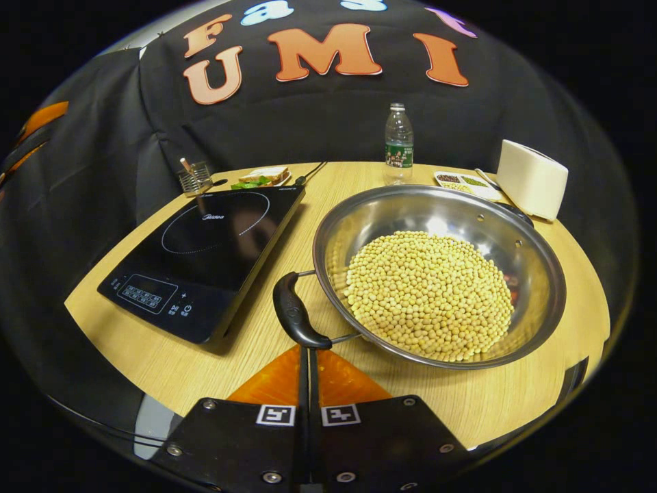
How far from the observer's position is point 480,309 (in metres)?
0.178

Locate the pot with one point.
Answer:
[523,253]

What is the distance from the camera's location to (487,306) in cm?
18.0

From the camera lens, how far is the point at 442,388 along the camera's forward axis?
13.4 centimetres

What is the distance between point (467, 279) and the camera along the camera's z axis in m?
0.215

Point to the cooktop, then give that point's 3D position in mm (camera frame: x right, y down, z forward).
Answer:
[209,253], at (-145, 9, 240)

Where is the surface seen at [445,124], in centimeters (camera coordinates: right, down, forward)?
(40.9, -46.1, 55.2)

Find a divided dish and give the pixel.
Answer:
[460, 183]

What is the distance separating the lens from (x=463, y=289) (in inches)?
8.15

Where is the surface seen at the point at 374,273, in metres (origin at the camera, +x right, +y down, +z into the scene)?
(0.052, 0.034, 0.243)

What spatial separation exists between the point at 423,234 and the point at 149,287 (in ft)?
1.192

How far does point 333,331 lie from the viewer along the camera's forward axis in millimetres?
200

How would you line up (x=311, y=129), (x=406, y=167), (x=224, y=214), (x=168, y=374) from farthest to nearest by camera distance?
(x=311, y=129)
(x=406, y=167)
(x=224, y=214)
(x=168, y=374)

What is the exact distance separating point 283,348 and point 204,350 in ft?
0.279

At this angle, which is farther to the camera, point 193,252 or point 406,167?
point 406,167

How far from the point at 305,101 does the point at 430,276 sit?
71.3cm

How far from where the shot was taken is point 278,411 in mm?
60

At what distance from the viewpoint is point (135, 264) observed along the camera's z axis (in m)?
0.227

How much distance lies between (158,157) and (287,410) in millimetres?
1092

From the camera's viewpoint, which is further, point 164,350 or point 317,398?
point 164,350

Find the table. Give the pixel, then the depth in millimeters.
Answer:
[194, 359], 163 millimeters
